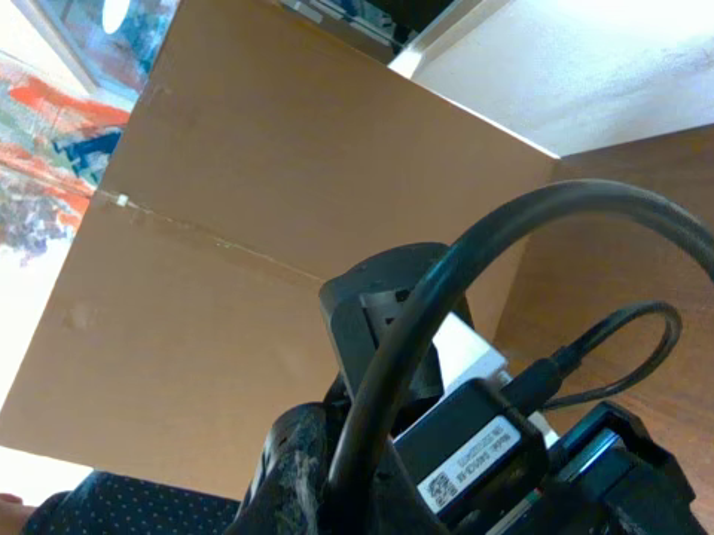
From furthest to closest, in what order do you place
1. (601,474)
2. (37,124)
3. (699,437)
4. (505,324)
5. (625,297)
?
(37,124) > (505,324) > (625,297) > (699,437) > (601,474)

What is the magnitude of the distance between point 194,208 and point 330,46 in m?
0.369

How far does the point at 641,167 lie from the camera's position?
78.4cm

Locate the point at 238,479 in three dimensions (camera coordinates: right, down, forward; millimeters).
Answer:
(-203, 364, 819)

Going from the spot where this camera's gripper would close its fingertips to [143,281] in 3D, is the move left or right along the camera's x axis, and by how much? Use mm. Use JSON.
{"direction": "left", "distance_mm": 340}

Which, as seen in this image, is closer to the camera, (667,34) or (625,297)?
(667,34)

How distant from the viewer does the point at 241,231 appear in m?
0.807

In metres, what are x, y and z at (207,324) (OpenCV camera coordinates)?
(-0.249, 0.095, 0.796)

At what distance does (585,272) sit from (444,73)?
42.2 centimetres

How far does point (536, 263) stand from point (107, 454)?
82.3 cm

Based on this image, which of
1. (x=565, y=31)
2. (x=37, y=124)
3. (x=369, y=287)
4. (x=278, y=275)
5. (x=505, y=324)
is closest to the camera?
(x=369, y=287)

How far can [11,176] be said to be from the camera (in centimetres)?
226.0

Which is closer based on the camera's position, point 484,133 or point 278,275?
point 278,275

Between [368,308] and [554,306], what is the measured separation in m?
0.712

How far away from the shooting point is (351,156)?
0.862 metres

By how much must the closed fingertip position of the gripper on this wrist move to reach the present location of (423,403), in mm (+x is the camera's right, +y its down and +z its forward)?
(25, 9, 59)

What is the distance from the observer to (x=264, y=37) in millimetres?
801

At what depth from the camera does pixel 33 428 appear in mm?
719

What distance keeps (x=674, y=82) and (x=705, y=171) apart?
0.131m

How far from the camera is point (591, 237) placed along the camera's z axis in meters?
0.831

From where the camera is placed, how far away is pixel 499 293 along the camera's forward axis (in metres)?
1.003

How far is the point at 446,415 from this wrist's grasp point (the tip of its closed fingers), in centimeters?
5.6

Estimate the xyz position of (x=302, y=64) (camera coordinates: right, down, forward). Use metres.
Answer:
(-0.094, -0.349, 0.823)

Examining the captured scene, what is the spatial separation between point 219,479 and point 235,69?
0.690 metres

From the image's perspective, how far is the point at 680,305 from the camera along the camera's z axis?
0.641 meters

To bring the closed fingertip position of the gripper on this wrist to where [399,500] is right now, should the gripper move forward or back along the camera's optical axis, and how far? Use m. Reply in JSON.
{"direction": "back", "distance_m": 0.033}

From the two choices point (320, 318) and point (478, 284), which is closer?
point (320, 318)
